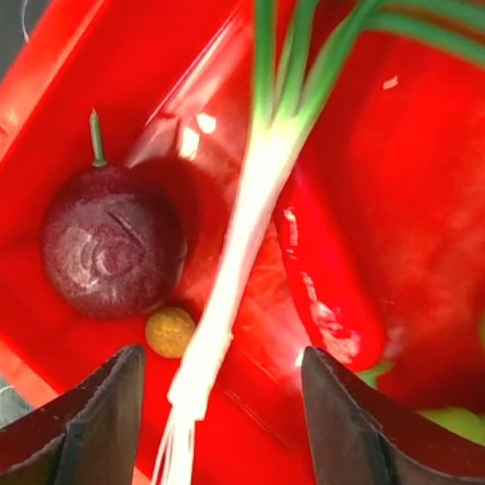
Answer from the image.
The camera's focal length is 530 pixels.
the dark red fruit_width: 5.7 cm
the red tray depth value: 17.6 cm
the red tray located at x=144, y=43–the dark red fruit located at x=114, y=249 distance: 7.1 cm
